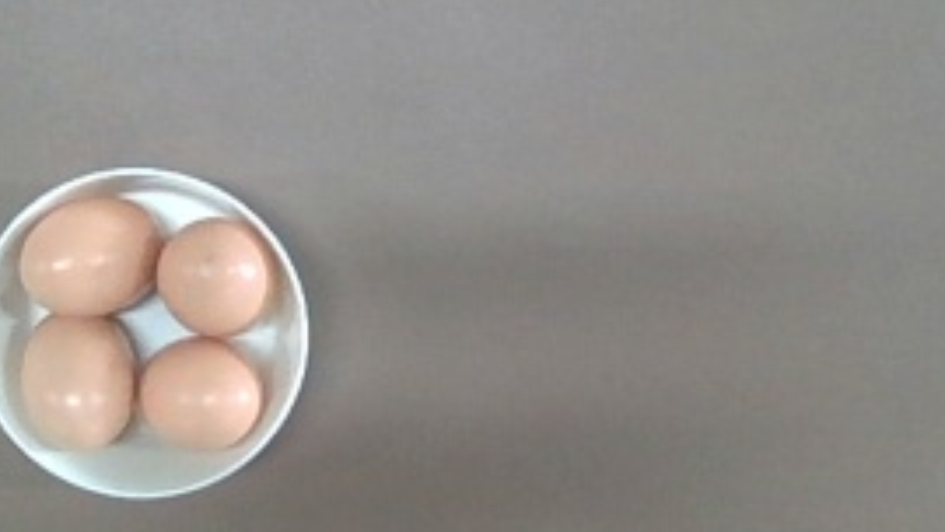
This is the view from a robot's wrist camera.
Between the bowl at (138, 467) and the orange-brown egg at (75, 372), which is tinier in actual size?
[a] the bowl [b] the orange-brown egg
[b]
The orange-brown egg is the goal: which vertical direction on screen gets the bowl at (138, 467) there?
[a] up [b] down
[a]
